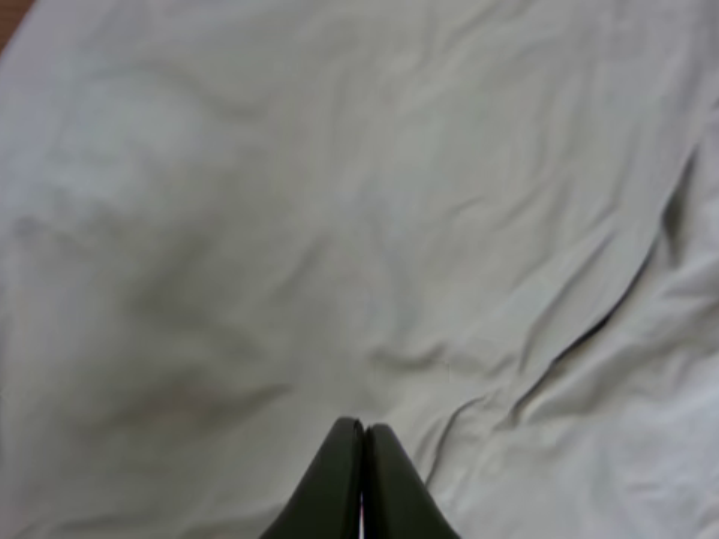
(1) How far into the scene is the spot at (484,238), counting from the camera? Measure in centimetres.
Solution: Around 26.1 cm
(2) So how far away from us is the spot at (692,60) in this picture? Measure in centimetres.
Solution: Around 26.9 cm
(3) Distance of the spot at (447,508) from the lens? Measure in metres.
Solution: Around 0.269 m
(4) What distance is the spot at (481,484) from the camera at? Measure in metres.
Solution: Around 0.273 m
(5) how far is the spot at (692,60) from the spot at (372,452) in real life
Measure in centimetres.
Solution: Around 30.4 cm
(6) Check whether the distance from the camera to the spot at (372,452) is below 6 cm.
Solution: No
